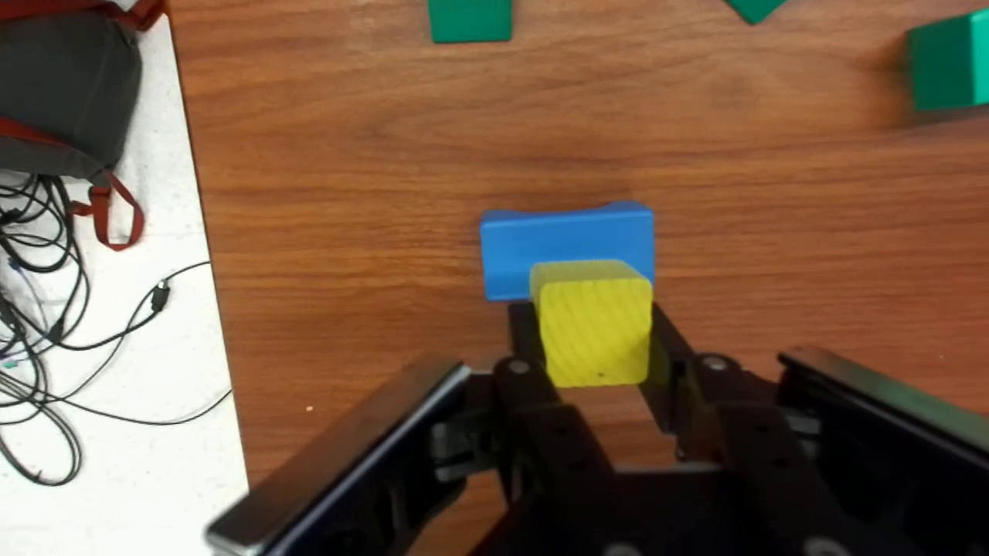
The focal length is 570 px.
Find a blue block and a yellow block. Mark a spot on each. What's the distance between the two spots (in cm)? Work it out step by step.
Blue block: pixel (596, 234), depth ~ 19.6 cm
Yellow block: pixel (592, 294), depth ~ 15.0 cm
Difference in the image plane ~ 2.2 cm
Depth difference = 19.6 - 15.0 = 4.6 cm
Straight-line distance = sqrt(difference in the image plane**2 + depth difference**2) = sqrt(2.2**2 + 4.6**2) = 5.1 cm
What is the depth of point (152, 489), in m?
1.134
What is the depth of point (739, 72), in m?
0.211
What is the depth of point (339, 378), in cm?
24.7
